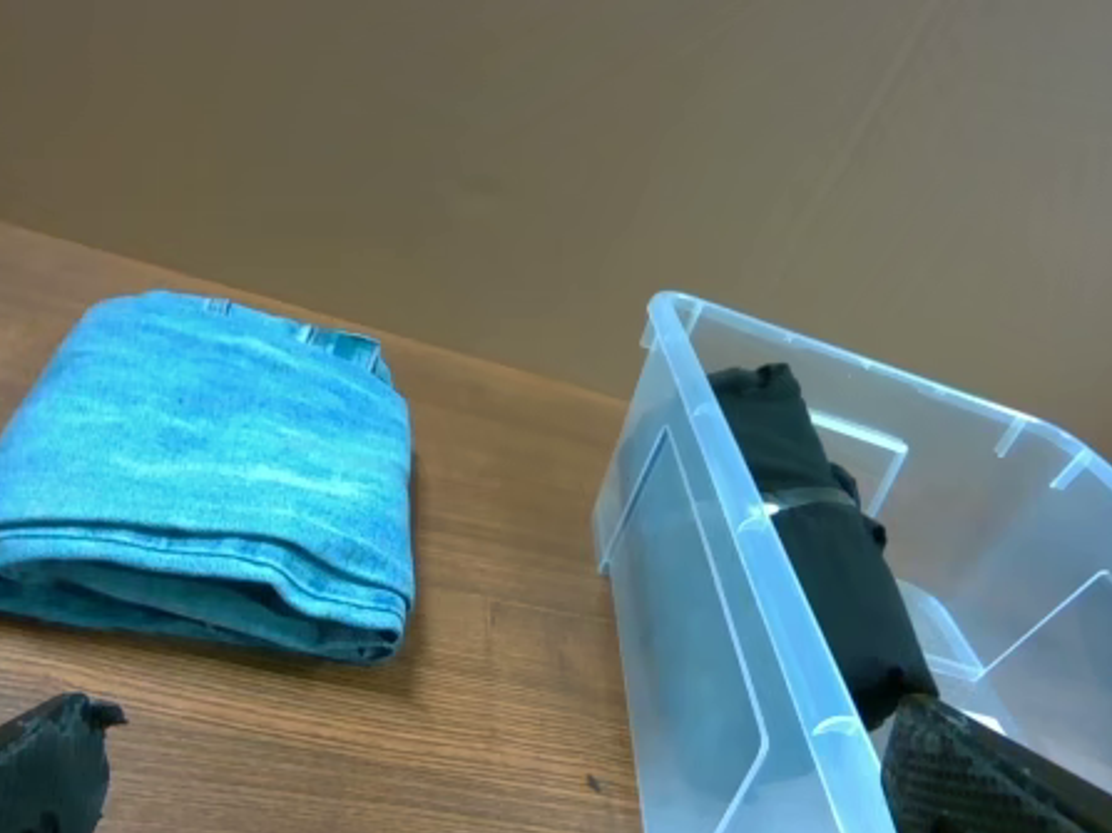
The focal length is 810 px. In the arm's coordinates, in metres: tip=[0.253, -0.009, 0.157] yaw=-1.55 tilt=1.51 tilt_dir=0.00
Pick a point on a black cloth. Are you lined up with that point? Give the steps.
Black cloth: at (779, 426)
Where the gripper would land if it went straight down: below the picture
Offset right in the picture ≈ 0.147 m
Offset up in the picture ≈ 0.254 m
Picture right, in the arm's axes = (cos(yaw), sin(yaw)) = (cos(-1.55), sin(-1.55)) = (0.021, -1.000)
Picture up, in the arm's axes = (-sin(yaw), cos(yaw)) = (1.000, 0.021)
Move = offset right × picture right + offset up × picture up = 0.147 × (0.021, -1.000) + 0.254 × (1.000, 0.021) = (0.257, -0.142) m
New position = tip + move = (0.253, -0.009) + (0.257, -0.142) = (0.510, -0.151) m
Length of the move = √(0.257² + (-0.142)²) = 0.294 m
Lined up (within 0.02 m)? 0.294 ≥ 0.02, so no
